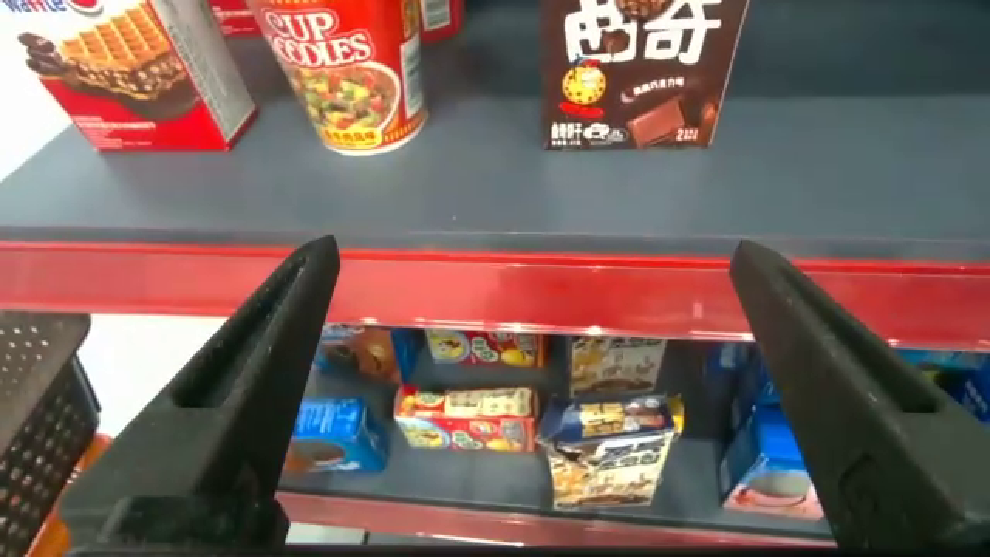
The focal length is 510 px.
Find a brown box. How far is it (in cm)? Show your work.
Pixel: (642, 70)
Endpoints: (543, 75), (729, 75)
Span in the image = 729 - 543 = 186 px
Real span: about 8.2 cm
Depth = focal length * real span / span in the image = 510 * 8.2 / 186 = 22.5 cm
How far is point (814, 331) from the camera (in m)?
0.09
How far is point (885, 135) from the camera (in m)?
0.26
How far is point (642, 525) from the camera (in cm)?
48.1
